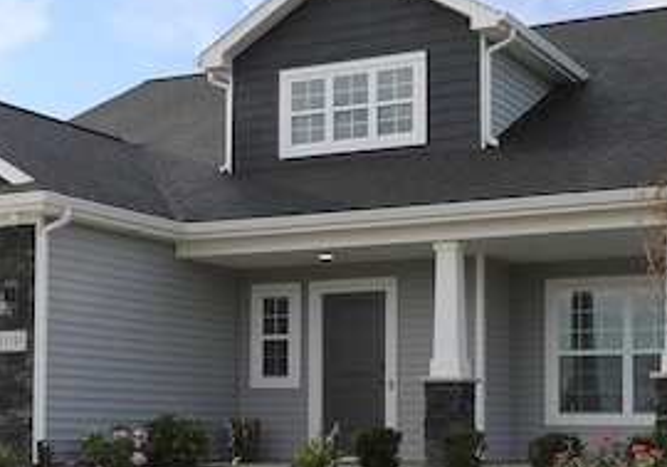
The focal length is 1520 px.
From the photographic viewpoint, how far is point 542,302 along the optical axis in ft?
64.5

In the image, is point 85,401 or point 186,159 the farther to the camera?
point 186,159

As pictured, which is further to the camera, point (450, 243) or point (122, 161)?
point (122, 161)

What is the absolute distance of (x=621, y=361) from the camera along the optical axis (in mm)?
18979

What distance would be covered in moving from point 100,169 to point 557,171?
5.99 m

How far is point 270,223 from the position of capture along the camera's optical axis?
731 inches

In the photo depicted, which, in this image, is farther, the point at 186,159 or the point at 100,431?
the point at 186,159

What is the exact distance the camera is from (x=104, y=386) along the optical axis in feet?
59.5

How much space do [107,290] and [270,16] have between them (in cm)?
466

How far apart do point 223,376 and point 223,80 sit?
13.7 ft

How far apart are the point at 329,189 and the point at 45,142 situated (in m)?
3.81

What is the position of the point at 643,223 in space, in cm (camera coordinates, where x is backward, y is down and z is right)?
(-1646, -11, 332)

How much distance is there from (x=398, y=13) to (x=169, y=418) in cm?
611

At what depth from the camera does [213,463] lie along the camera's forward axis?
1980cm

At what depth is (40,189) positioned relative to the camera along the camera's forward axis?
17.2m

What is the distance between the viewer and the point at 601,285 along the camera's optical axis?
1926 centimetres

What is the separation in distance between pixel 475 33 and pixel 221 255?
4294 millimetres

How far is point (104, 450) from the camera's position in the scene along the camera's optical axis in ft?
56.6

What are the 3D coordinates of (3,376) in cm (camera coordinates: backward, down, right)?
(-1717, 163, -374)

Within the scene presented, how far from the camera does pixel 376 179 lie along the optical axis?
19137mm

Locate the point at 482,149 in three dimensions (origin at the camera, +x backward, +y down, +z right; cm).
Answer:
(-1917, -106, 187)
